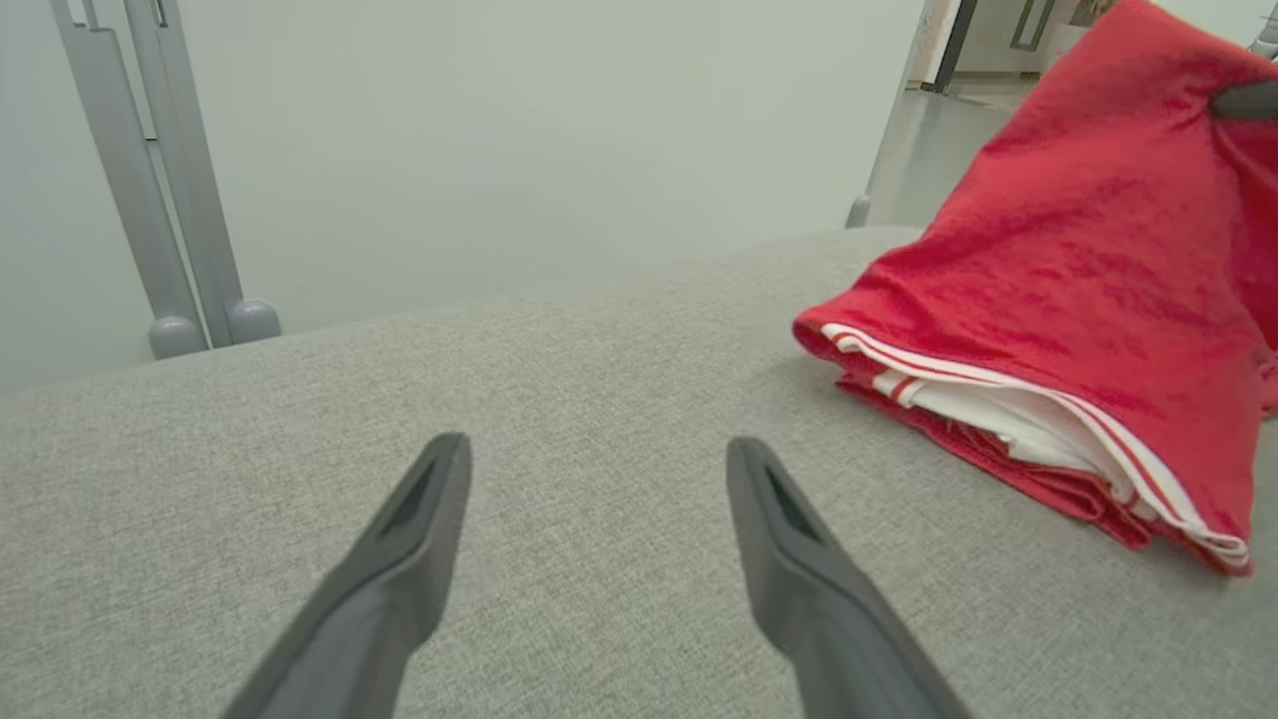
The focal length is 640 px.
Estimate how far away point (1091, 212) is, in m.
0.260
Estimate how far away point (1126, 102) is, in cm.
25.8
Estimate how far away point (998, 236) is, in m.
0.270
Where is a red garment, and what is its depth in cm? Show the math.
Pixel: (1111, 276)
Endpoints: (1005, 481), (1228, 44)
Size in the image = √((1228 − 1005)² + (481 − 44)²) = 491 px
Real size ≈ 19.3 cm
Depth = focal length × real size ÷ size in the image = 640 × 19.3 ÷ 491 = 25.2 cm
